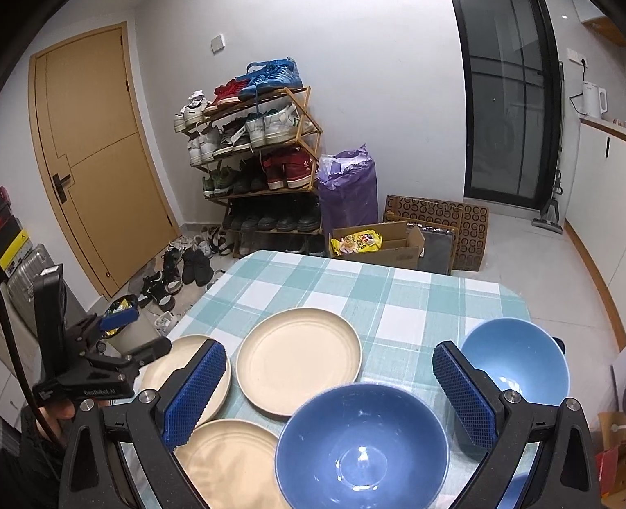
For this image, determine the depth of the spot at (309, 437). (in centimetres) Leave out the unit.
22.3
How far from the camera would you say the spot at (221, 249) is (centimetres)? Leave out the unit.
155.3
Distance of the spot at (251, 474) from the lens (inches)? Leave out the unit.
8.7
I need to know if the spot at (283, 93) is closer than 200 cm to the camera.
Yes.
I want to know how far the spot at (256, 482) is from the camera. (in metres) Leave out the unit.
0.209
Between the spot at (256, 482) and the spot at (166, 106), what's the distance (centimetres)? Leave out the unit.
211.7
